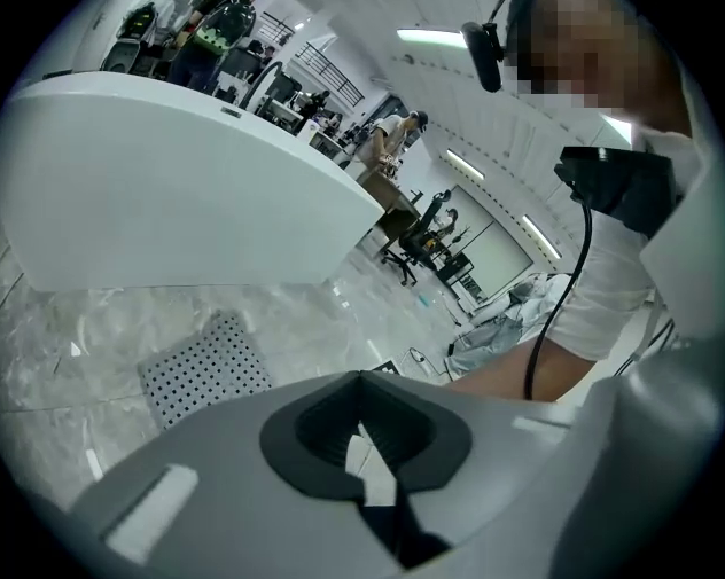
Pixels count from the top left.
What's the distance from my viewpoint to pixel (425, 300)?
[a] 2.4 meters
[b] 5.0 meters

a

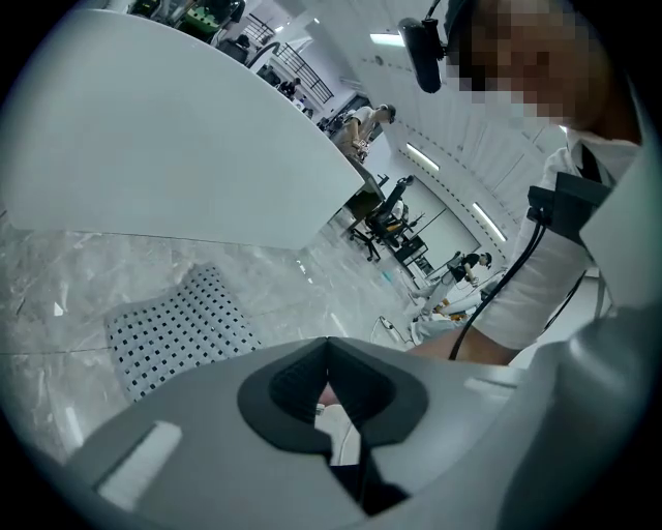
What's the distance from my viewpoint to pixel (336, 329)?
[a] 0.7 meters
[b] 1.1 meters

a

